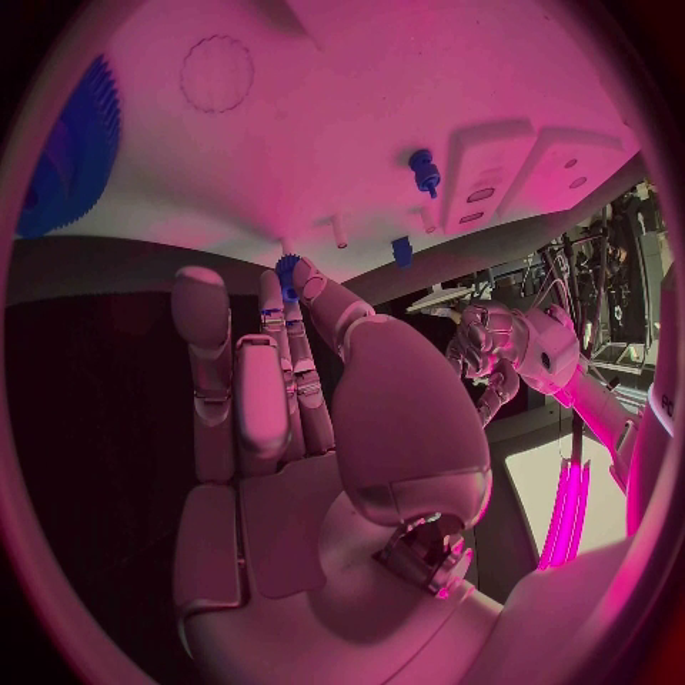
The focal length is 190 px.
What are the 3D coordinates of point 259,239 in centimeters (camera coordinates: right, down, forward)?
(-5.7, -6.0, 12.5)

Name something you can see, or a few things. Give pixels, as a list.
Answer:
- big blue gear [57,150]

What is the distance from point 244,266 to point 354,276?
156mm

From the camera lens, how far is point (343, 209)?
120mm

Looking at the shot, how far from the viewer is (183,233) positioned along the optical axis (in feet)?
0.283

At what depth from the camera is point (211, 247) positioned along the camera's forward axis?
11.3 centimetres

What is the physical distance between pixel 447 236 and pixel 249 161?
0.222 m

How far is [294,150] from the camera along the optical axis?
68 millimetres

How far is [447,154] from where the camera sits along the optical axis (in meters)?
0.081

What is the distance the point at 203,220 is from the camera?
8.6 cm

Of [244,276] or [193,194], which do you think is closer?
[193,194]

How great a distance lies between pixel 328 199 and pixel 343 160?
2.8 centimetres

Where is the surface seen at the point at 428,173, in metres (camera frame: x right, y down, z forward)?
(0.048, -0.071, 0.080)

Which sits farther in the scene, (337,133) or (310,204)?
(310,204)

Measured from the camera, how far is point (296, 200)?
10.0 centimetres

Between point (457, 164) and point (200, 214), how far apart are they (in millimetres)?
147

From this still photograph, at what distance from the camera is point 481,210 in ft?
0.420
